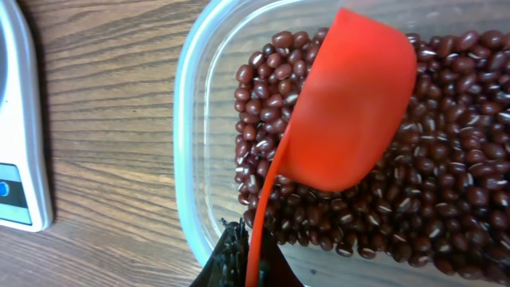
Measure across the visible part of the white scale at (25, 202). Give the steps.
True size ~ 17.1 cm
Opposite edges: (26, 24), (26, 229)
Size in the image = 229 - 24 = 205 px
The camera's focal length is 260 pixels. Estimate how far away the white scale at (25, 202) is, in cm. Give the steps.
Depth = focal length * true size / size in the image = 260 * 17.1 / 205 = 21.7 cm
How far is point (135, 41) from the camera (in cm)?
18.2
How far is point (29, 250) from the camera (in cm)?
24.8
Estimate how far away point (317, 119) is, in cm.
9.3
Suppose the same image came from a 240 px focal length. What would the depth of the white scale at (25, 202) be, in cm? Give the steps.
Depth = focal length * true size / size in the image = 240 * 17.1 / 205 = 20.0 cm
